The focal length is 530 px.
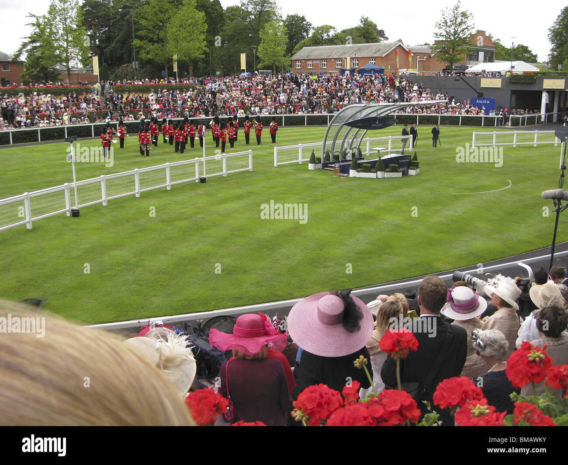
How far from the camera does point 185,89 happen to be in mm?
55688

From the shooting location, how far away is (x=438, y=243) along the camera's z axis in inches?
645

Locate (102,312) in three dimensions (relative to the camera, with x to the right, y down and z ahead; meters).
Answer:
(-3.99, 1.76, 11.57)

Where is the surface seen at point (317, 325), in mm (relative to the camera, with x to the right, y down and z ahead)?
(346, 953, 5371)

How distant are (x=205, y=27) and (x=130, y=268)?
62.9m

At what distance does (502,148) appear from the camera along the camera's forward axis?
116ft

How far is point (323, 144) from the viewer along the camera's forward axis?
28547 millimetres

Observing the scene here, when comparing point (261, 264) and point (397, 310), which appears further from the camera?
point (261, 264)

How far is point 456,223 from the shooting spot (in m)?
18.6

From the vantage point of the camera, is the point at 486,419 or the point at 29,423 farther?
the point at 486,419

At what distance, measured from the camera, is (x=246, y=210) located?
20.1 metres

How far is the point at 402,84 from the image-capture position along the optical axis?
61.3m

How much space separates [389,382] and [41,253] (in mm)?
13200

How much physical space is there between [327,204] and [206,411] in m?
18.4

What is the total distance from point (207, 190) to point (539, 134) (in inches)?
1164

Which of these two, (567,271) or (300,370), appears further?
(567,271)

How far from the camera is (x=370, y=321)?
551cm

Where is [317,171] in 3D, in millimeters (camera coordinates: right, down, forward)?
(1806, -3270, 28422)

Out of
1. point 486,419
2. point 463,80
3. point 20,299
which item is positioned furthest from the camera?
point 463,80

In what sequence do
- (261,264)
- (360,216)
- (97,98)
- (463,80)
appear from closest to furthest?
(261,264) → (360,216) → (97,98) → (463,80)

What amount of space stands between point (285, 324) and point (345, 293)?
10.2 ft

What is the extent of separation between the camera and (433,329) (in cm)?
537
